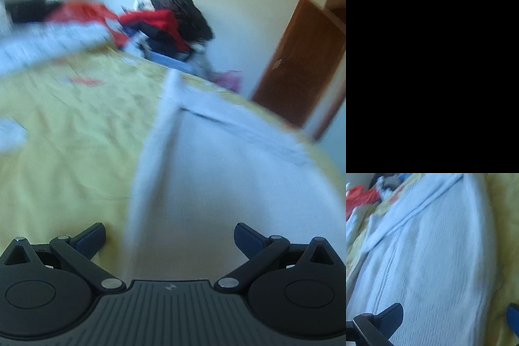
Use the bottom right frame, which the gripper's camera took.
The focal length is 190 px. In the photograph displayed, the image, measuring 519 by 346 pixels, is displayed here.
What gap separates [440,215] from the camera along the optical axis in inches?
12.98

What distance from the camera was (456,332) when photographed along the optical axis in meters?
0.163

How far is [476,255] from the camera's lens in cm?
18.4

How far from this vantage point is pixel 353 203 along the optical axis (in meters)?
1.192

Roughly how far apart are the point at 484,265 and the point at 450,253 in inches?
3.25

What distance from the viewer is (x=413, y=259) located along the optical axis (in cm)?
31.6

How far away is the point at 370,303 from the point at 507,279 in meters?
0.278

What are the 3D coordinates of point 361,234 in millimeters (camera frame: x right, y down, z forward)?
(-302, -104, 768)

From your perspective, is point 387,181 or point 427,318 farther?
point 387,181

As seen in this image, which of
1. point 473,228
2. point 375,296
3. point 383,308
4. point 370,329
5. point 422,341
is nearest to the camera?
point 370,329

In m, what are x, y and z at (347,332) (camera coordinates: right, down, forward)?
(-0.043, 0.036, 0.085)

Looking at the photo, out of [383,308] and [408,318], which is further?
[383,308]

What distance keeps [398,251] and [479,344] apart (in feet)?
0.926

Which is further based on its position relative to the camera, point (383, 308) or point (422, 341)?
point (383, 308)

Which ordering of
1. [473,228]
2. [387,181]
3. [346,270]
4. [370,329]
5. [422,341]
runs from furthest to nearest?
[387,181], [346,270], [473,228], [422,341], [370,329]

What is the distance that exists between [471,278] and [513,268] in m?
0.042

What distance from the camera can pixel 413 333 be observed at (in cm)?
21.0

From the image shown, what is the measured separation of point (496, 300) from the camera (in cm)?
15.3

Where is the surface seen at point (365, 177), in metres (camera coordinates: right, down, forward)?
(-1.144, -1.342, 2.835)

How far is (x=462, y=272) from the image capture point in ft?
0.679

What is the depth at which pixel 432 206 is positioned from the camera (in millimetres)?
385

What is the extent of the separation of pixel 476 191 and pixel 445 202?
115 millimetres

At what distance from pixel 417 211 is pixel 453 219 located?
15.8cm
